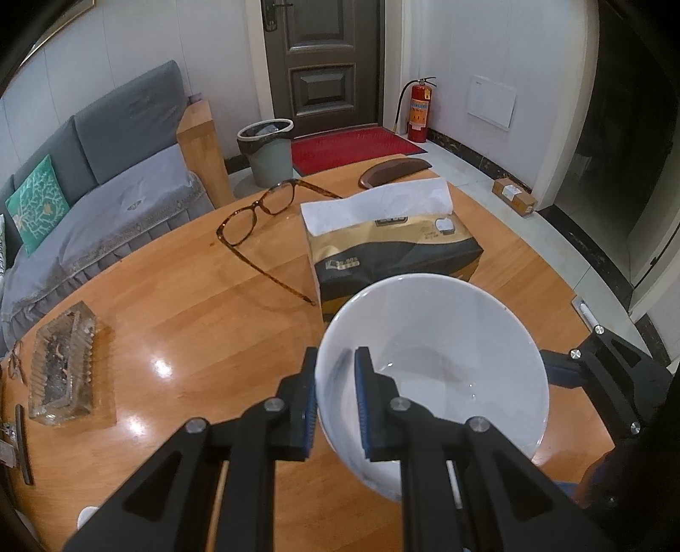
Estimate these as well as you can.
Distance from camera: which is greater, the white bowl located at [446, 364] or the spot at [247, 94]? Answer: Depth comparison of the white bowl located at [446, 364] and the spot at [247, 94]: the farther is the spot at [247, 94].
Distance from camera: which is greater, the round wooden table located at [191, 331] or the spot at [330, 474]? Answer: Depth comparison of the round wooden table located at [191, 331] and the spot at [330, 474]: the farther is the round wooden table located at [191, 331].
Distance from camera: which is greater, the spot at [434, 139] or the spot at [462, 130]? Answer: Depth comparison of the spot at [434, 139] and the spot at [462, 130]: the farther is the spot at [434, 139].
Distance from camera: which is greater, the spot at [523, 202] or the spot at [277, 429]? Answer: Depth comparison of the spot at [523, 202] and the spot at [277, 429]: the farther is the spot at [523, 202].
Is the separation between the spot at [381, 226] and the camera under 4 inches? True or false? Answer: False.
